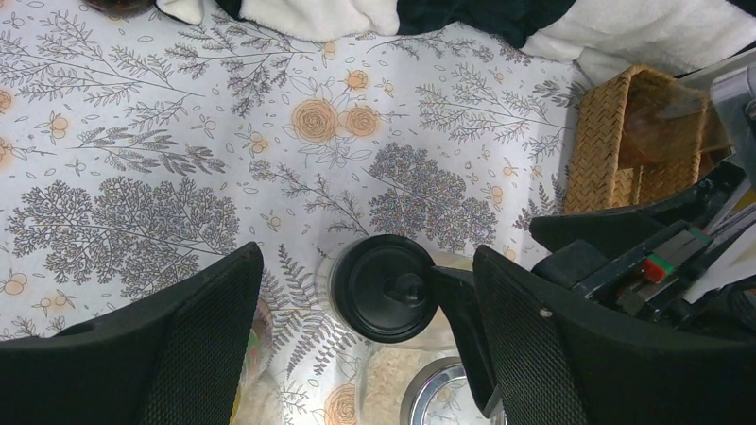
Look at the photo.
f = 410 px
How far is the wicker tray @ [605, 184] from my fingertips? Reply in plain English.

The gap from the gripper tips to the wicker tray @ [605, 184] is around 279 mm.

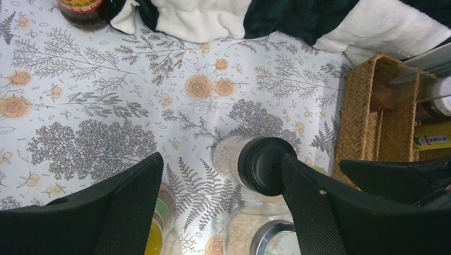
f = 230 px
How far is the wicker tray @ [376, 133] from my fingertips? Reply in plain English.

The gap from the gripper tips to the wicker tray @ [376, 133] is around 379 mm.

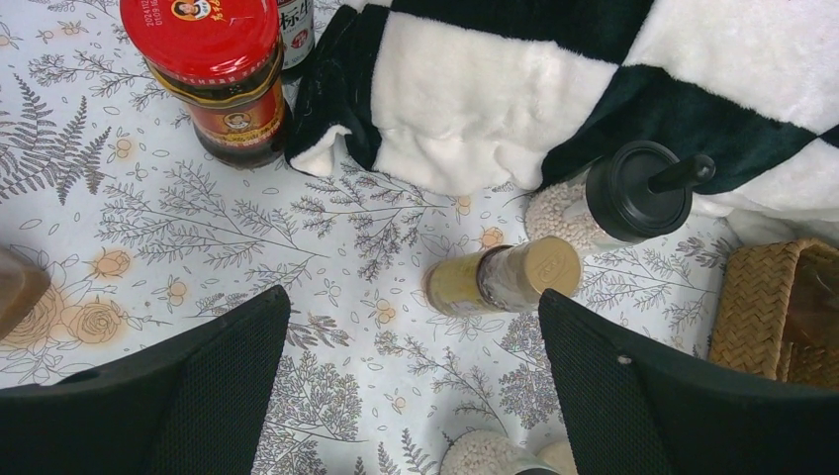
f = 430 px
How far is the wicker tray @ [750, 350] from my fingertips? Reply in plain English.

The gap from the gripper tips to the wicker tray @ [750, 350] is around 331 mm.

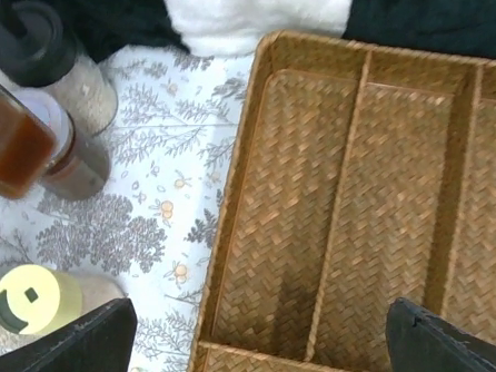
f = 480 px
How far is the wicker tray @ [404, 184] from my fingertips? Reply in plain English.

The gap from the gripper tips to the wicker tray @ [404, 184] is around 298 mm.

